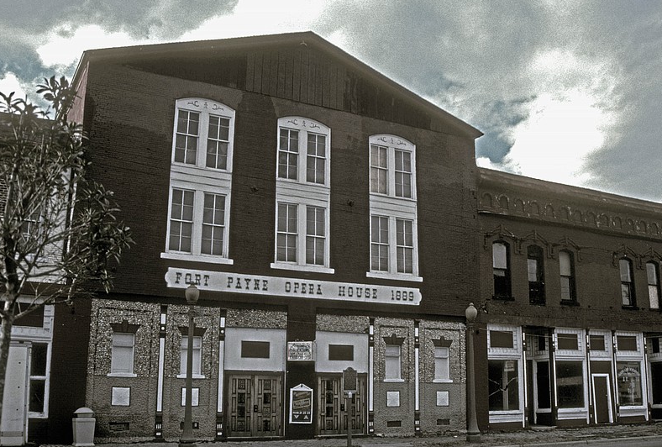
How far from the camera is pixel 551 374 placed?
98.3 feet

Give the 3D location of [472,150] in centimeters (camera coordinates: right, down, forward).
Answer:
(587, -301, 2998)

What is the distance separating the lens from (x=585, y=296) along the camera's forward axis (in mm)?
31749

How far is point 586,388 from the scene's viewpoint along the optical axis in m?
30.8

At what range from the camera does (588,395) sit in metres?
30.7

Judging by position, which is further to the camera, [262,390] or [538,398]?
[538,398]

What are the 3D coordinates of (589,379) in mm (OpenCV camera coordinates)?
(11079, 6684, 30995)

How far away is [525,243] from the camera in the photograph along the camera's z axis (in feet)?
99.9

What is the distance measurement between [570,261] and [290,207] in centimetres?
1377

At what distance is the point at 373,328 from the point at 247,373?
507cm

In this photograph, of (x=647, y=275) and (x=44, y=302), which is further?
(x=647, y=275)

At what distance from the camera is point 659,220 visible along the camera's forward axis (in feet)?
116

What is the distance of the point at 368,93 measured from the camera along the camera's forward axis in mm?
28004

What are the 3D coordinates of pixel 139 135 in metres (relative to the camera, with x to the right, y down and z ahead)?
(-6.17, -2.83, 23.35)

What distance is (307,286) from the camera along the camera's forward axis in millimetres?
25186

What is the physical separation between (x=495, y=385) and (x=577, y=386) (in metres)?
4.46

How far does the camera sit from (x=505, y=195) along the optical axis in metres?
30.3

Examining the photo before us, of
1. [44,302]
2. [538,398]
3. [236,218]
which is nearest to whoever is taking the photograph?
[44,302]

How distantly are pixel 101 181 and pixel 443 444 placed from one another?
1360 cm

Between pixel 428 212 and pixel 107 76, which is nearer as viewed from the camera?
pixel 107 76

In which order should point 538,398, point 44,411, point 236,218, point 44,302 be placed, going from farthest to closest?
point 538,398 → point 236,218 → point 44,411 → point 44,302

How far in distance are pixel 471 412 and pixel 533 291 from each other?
27.3 feet

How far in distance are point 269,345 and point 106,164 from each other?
7949mm
